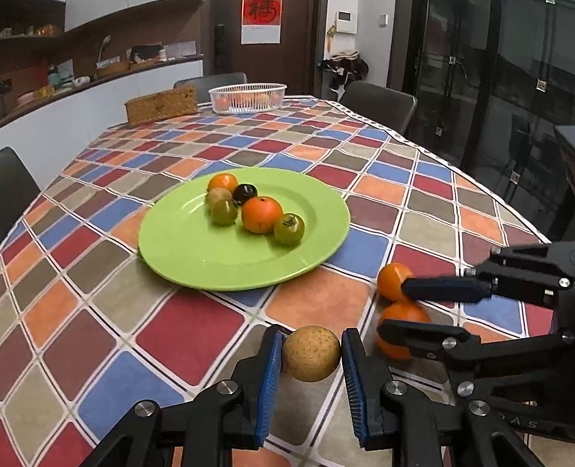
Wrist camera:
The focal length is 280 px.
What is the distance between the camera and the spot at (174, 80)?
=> 158.3 centimeters, roughly.
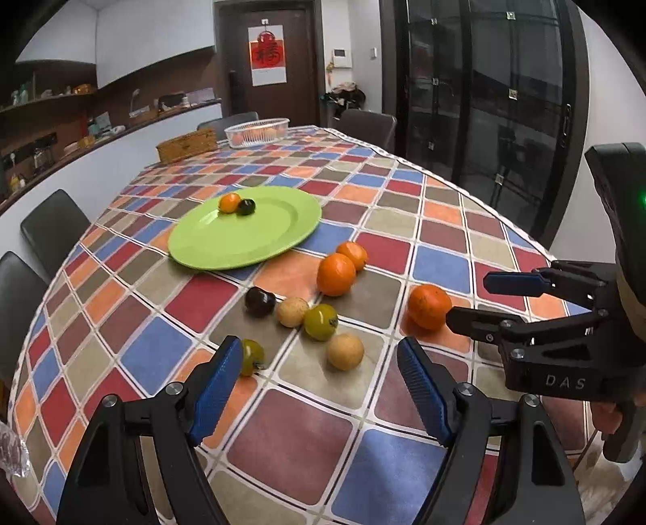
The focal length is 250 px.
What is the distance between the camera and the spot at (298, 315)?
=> 19.7 centimeters, roughly.
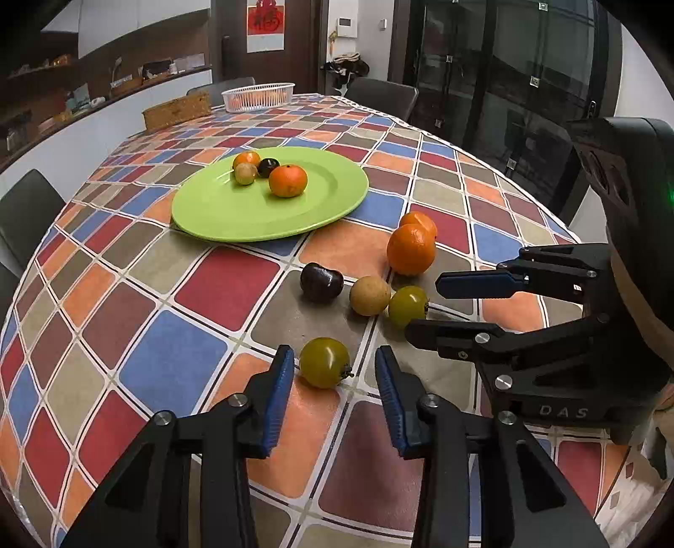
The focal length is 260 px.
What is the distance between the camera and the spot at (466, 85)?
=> 103.8 centimeters, roughly.
